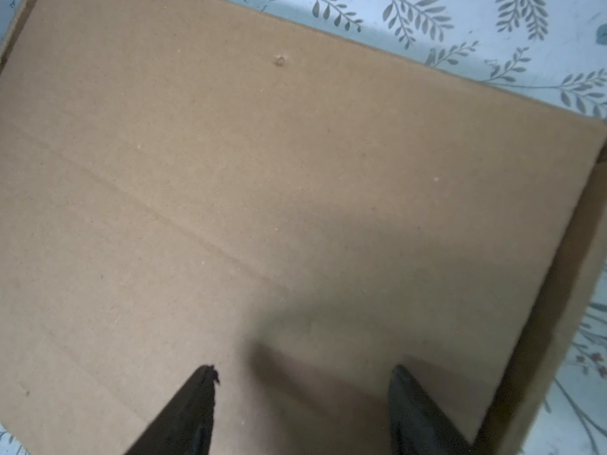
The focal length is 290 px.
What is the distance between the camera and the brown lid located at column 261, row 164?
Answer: 0.118 m
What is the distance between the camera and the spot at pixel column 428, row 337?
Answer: 0.100 m
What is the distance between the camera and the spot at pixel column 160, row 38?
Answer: 0.136 m
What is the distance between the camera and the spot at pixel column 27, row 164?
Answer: 0.146 m
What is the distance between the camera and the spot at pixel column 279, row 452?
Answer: 0.107 m
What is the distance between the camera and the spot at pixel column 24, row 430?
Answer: 0.129 m
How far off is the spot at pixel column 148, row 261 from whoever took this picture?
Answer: 0.124 m
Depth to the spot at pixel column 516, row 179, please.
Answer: 0.099 m
